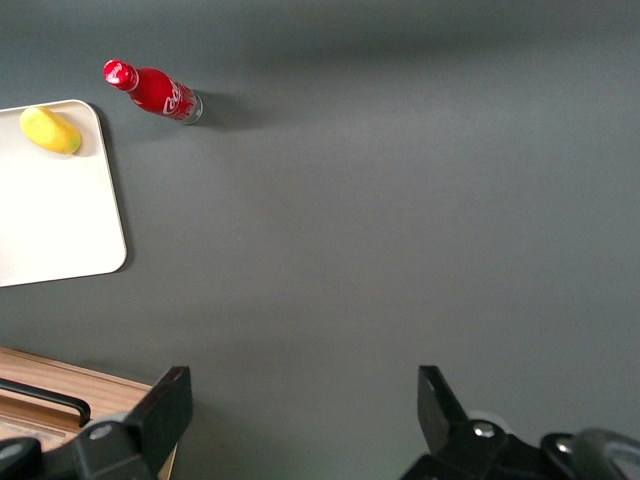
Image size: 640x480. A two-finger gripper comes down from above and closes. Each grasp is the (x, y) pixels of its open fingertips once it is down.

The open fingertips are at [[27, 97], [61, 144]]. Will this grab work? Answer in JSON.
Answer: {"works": false, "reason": "finger_hits_object"}

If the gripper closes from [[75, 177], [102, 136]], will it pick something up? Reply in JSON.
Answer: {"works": false, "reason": "misses"}

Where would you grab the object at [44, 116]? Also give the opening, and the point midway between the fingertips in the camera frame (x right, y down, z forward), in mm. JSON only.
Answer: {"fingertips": [[31, 144], [82, 118]], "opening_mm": 89, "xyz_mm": [-400, -163, 570]}

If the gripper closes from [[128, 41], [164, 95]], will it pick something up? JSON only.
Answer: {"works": false, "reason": "slips"}

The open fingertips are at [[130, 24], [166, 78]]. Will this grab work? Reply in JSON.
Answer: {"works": false, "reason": "misses"}

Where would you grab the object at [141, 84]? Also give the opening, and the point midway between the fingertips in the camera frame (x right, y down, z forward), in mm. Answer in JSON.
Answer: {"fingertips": [[111, 106], [159, 65]], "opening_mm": 72, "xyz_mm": [-213, -173, 430]}

